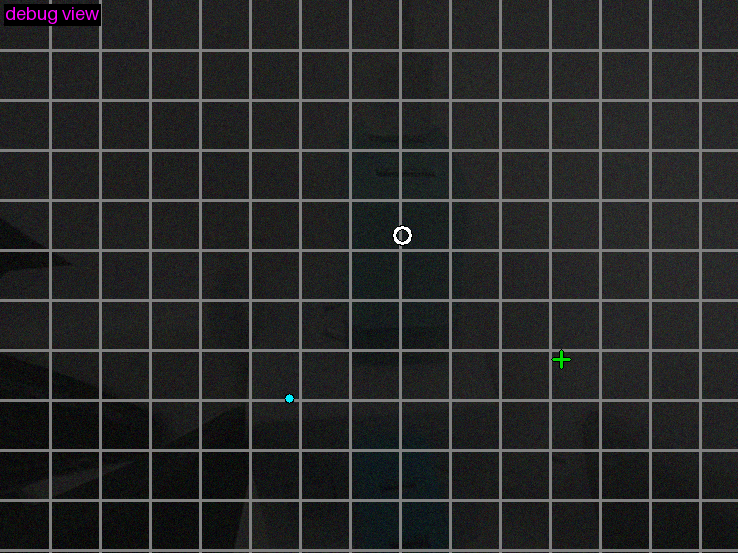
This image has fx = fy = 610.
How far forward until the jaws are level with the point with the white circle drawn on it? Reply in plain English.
Along the gripper's pointing direction, the point with the white circle drawn on it lies ahead of the fingertips by 14 millimeters.
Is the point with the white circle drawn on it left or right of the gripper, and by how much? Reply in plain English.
The side offset from the fingertips to the point with the white circle drawn on it works out to 3 millimeters left.
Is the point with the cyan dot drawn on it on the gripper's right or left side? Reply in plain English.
To grasp the point with the cyan dot drawn on it, the jaws have to slide left.
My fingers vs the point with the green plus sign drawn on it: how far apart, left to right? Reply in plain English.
Taken left-right from the claw, the point with the green plus sign drawn on it is located 37 millimeters right.
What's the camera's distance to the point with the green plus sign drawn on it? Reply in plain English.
The distance from the camera to the point with the green plus sign drawn on it is 162 millimeters.
